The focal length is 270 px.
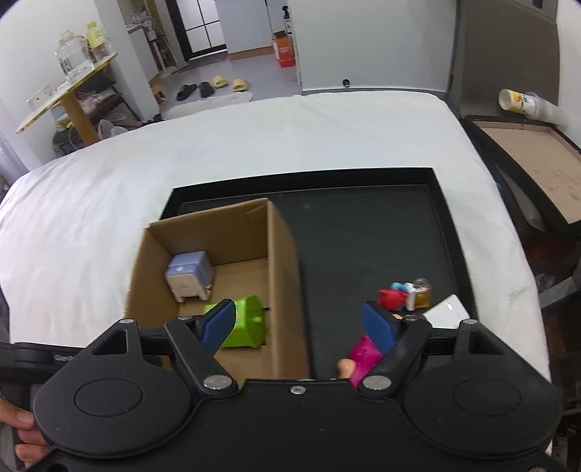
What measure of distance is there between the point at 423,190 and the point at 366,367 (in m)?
0.271

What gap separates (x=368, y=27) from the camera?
1.110 meters

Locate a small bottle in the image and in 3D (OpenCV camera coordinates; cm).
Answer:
[421,292], at (13.1, 5.5, 26.3)

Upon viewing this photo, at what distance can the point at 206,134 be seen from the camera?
1.863 ft

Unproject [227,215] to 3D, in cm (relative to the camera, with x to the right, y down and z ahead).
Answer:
(-7.2, -2.5, 26.9)

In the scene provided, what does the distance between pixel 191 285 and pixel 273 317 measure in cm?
14.2

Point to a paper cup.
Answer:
[517, 102]

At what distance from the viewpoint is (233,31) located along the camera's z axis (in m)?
2.038

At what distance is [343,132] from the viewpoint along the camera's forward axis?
0.490 metres

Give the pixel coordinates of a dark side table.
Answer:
(530,160)

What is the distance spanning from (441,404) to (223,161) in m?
0.517

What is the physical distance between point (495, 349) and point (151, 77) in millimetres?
3376

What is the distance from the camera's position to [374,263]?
0.318 meters

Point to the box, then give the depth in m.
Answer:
[287,276], 0.245 m

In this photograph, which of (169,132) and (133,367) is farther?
(169,132)

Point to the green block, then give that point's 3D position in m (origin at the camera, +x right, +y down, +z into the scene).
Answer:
(247, 321), at (-0.048, 0.077, 0.245)

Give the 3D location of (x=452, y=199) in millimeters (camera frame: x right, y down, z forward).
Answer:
(232, -61, 356)

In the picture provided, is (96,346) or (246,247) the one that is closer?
(96,346)

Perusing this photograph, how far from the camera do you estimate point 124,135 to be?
672 millimetres

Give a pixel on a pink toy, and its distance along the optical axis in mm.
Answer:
(363, 358), 235 mm

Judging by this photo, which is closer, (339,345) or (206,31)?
(339,345)

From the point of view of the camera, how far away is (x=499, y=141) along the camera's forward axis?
0.467 meters

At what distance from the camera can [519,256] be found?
283 millimetres
